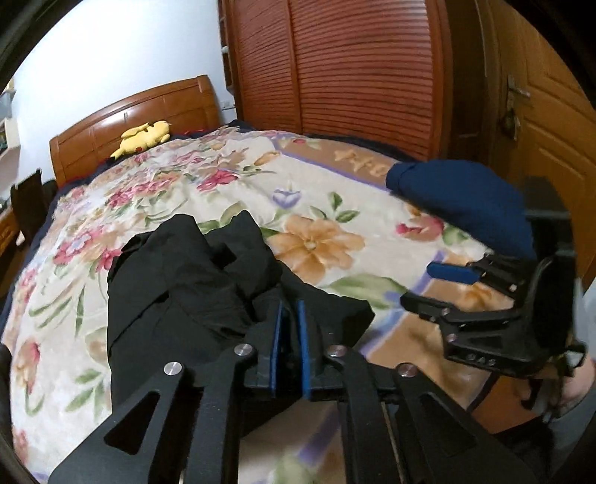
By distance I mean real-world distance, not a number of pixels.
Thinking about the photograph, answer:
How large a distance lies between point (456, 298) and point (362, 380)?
0.251 meters

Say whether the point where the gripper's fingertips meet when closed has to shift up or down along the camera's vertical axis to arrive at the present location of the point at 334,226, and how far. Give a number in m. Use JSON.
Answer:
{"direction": "up", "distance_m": 0.075}

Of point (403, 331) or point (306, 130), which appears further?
point (306, 130)

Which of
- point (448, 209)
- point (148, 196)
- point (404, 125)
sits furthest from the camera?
point (148, 196)

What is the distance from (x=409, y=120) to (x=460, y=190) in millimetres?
385

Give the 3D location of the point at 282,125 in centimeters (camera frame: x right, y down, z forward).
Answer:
(-4.8, -67.4, 112.0)

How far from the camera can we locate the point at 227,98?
5.393ft

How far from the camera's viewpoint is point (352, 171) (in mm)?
529

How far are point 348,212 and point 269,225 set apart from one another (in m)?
0.152

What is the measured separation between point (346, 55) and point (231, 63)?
1.030 m

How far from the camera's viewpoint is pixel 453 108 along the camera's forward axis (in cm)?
42.6

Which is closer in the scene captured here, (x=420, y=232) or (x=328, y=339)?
(x=328, y=339)

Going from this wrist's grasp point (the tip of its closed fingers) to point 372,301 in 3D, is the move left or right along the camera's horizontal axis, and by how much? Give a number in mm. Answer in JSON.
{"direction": "right", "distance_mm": 95}

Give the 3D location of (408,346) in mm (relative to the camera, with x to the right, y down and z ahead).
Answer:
(121, 100, 201)

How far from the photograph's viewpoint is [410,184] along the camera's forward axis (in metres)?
0.369

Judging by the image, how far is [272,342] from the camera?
81 mm

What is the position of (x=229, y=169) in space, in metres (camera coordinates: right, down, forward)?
(-0.197, -0.256, 0.686)

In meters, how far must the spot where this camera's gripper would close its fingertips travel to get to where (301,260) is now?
0.209

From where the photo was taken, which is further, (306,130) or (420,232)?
(306,130)

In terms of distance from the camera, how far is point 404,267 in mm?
295

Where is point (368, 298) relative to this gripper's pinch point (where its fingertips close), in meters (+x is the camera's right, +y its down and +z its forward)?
(0.092, 0.023, 0.128)

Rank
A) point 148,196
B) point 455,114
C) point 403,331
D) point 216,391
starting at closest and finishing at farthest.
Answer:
point 216,391
point 403,331
point 455,114
point 148,196

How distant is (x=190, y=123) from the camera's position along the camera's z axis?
1.483 meters

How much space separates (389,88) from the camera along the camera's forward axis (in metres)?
0.544

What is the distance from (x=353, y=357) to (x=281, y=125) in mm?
1277

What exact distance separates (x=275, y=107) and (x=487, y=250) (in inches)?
47.95

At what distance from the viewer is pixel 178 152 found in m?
1.131
